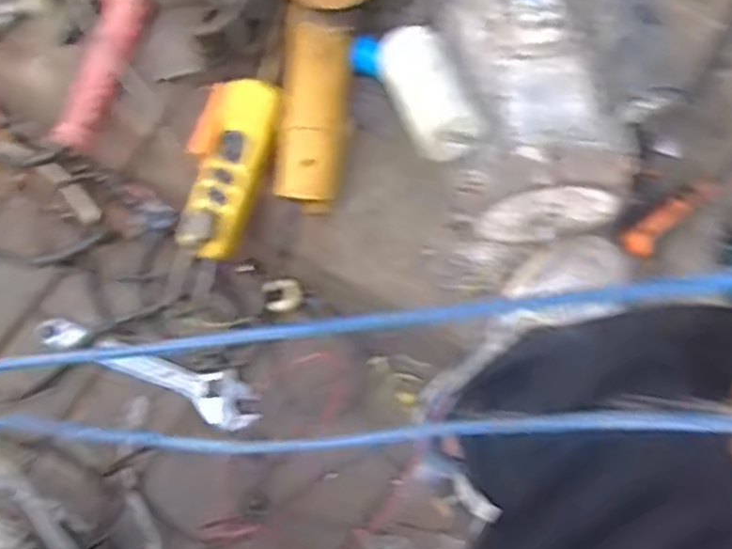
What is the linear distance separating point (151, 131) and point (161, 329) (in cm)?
24.6

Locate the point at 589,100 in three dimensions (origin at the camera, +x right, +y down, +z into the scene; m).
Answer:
(0.189, -0.142, 0.655)

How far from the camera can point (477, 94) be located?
2.222ft

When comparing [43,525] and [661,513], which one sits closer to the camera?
[661,513]

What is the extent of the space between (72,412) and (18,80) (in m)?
0.403

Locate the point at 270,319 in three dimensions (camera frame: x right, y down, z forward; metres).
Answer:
(-0.124, 0.064, 0.964)

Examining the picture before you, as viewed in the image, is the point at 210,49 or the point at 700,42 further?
the point at 700,42

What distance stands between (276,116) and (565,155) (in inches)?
12.41

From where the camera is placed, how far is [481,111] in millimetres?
680

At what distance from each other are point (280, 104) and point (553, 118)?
293mm

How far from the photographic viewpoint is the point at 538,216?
0.707m

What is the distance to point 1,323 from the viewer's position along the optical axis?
0.960 metres

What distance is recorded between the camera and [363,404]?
90.7 centimetres

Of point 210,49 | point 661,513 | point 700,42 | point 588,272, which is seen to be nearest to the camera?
point 661,513

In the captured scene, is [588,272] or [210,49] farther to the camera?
[210,49]

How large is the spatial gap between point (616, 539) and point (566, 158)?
1.326 ft

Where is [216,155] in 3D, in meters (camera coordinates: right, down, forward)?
(-0.162, -0.122, 0.831)

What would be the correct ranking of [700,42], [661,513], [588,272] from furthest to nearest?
[700,42]
[588,272]
[661,513]

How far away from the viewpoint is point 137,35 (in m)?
0.869

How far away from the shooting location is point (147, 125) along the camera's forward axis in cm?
85.9

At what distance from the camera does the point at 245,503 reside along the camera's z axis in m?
0.906

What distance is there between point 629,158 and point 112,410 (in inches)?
25.80

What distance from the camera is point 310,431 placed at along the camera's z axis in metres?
0.900
